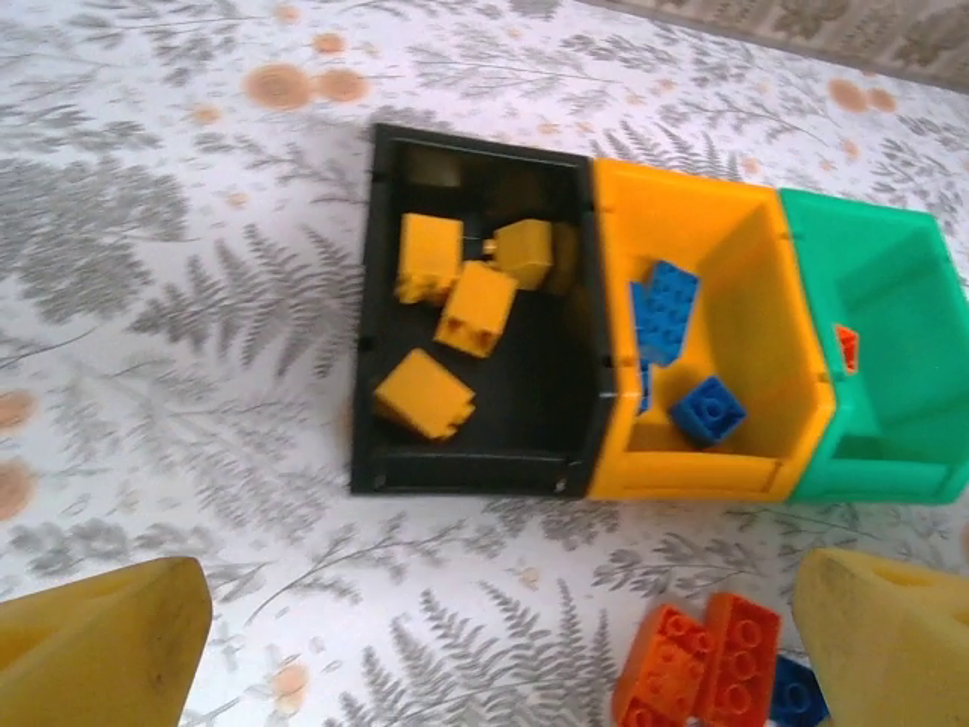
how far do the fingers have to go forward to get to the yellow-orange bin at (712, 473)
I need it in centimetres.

Roughly 18.7 centimetres ahead of the tips.

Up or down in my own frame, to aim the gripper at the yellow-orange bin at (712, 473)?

Go down.

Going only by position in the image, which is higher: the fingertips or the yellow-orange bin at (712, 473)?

In the image, the yellow-orange bin at (712, 473) appears higher than the fingertips.

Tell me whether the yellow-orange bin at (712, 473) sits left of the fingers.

no

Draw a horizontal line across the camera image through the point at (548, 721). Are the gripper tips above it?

Yes.

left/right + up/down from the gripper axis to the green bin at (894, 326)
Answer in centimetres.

It's 27.0 centimetres right and 7.7 centimetres down in the gripper's frame.

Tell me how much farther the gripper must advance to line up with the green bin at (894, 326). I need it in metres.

0.298 metres ahead.

